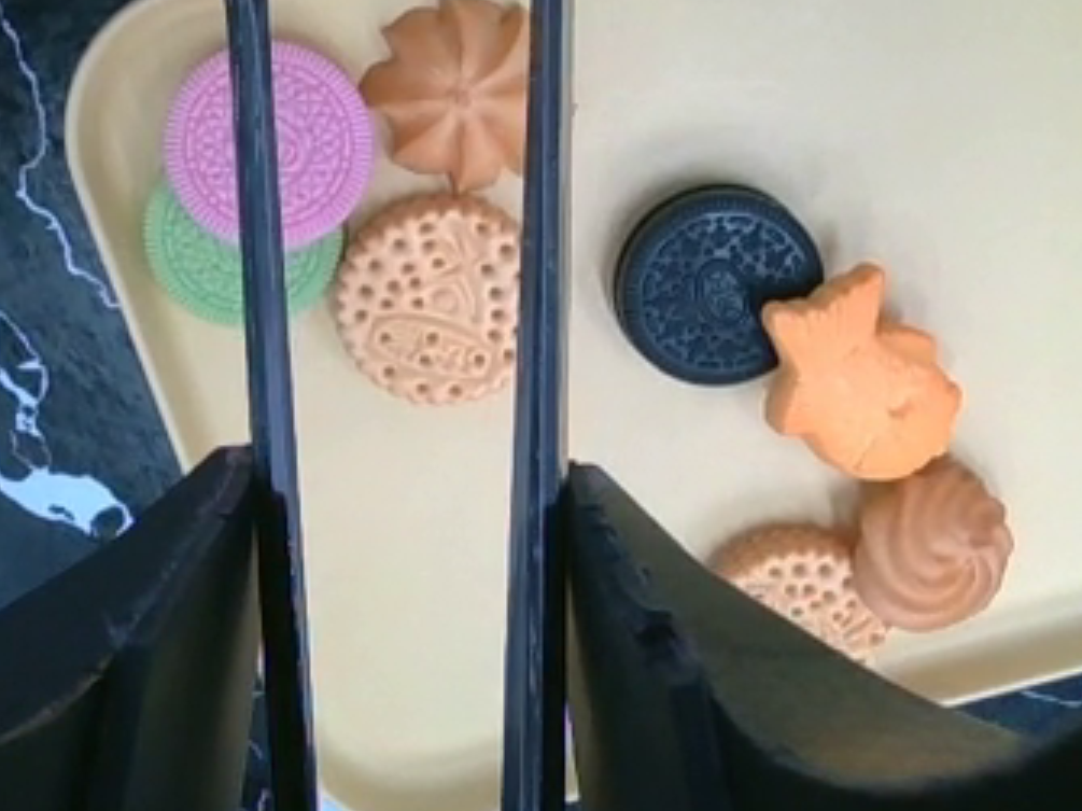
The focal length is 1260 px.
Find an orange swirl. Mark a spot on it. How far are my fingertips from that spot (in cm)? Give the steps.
Where the fingertips would meet: pixel (414, 486), depth ~ 14.9 cm
Orange swirl: pixel (931, 534), depth ~ 29.4 cm
Ahead = object depth - fingertip depth = 29.4 - 14.9 = 14.5 cm
Right of the fingertips ~ 11.9 cm
Down from the fingertips ~ 3.0 cm
Straight-line distance = sqrt(ahead**2 + right**2 + down**2) = sqrt(14.5**2 + 11.9**2 + 3.0**2) = 19.0 cm
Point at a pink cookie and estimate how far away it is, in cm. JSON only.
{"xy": [321, 117], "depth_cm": 26.6}
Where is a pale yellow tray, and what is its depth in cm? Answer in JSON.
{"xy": [1067, 17], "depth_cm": 27.5}
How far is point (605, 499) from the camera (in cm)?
12.7
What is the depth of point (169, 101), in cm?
27.2
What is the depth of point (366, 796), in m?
0.331
